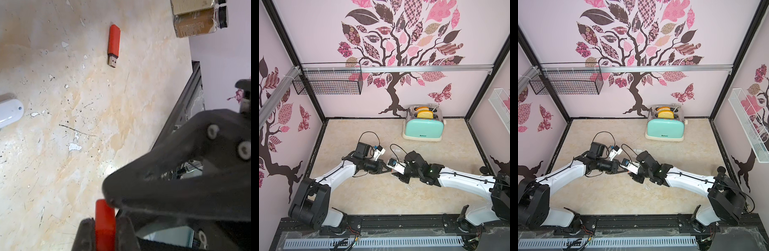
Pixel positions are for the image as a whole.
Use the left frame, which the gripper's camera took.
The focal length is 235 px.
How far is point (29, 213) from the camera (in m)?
0.21
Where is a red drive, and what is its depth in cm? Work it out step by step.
Position in the image: (115, 45)
Edges: (112, 66), (115, 24)
Span in pixels = √((115 − 112)² + (66 − 24)²) = 42 px
Actual span ≈ 5.4 cm
Distance = focal length × actual span ÷ span in pixels = 235 × 5.4 ÷ 42 = 30.2 cm
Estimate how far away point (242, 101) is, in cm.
13.6
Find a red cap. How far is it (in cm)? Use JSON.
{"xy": [104, 241], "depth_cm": 8.5}
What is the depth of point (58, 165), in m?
0.24
